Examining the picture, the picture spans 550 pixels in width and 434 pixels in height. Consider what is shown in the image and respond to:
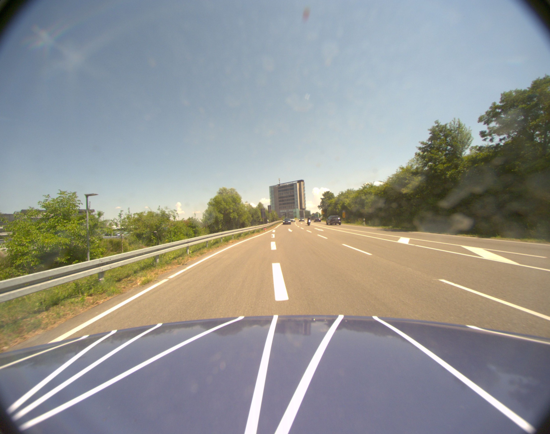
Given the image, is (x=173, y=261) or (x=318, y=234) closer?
(x=173, y=261)

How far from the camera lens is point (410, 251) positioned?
8.74 meters

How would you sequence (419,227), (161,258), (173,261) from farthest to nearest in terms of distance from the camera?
(419,227)
(173,261)
(161,258)

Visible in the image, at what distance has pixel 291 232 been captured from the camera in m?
20.5

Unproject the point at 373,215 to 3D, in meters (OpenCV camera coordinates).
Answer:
(16.67, -0.67, 33.06)

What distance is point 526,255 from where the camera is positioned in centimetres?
723

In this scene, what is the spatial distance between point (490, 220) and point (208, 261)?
20.4m

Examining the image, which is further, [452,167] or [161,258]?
[452,167]

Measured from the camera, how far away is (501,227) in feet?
44.6

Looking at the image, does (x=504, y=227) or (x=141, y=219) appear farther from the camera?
(x=141, y=219)

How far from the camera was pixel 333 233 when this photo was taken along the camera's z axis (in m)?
18.2

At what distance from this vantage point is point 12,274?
905cm

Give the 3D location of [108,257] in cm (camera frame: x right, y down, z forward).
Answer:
(-1183, 268, 1362)

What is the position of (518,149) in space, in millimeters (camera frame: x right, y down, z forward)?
(17449, -4993, 13899)

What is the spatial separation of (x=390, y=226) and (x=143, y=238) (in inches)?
1116

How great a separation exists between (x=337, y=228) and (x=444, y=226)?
10.2 m

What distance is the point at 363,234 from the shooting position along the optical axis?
16.0m

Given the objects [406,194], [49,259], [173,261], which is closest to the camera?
[173,261]

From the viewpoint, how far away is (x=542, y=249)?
827 centimetres

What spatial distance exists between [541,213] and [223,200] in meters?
41.6

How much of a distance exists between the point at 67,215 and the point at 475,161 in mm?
28852

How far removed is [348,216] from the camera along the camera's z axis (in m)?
47.8

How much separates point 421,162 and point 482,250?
1423 centimetres
